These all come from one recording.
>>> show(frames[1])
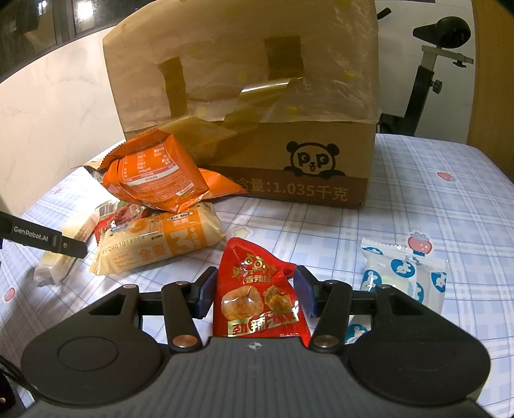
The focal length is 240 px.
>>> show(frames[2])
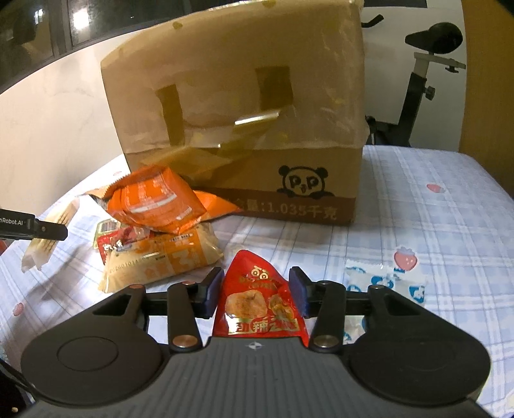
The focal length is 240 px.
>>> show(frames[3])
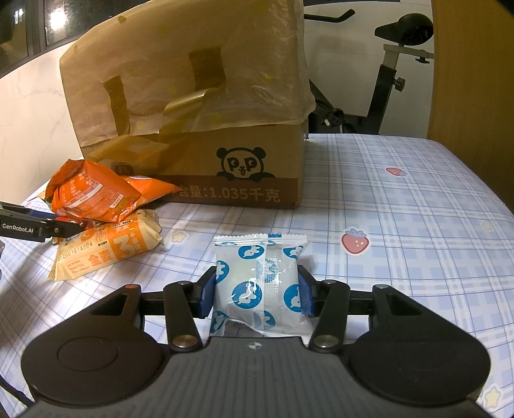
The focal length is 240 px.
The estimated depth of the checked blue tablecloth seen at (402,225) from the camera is 197 millimeters.
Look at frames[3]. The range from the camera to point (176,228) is 232 millimeters.
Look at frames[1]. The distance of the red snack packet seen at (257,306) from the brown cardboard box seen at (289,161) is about 140 millimeters.
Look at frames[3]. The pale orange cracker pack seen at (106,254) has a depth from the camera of 187 millimeters.
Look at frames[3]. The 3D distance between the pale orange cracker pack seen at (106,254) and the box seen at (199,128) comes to 142 millimeters.
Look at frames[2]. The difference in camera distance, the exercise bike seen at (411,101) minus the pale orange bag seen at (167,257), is 488 millimeters.
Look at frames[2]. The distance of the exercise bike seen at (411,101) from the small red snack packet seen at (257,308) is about 943 millimeters.
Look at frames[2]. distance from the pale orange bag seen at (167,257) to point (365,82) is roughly 1307 millimeters
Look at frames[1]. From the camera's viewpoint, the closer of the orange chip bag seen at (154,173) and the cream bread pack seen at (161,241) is the orange chip bag.
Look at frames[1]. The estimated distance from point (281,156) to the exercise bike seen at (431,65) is 828 millimeters.
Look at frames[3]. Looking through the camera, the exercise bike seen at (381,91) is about 725 millimeters away.
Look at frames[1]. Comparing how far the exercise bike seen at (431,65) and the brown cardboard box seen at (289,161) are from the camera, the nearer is the brown cardboard box.
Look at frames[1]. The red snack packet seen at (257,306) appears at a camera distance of 114 millimeters.
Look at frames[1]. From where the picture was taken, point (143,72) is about 203 millimeters away.
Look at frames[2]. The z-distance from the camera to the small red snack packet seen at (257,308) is 112 millimeters.
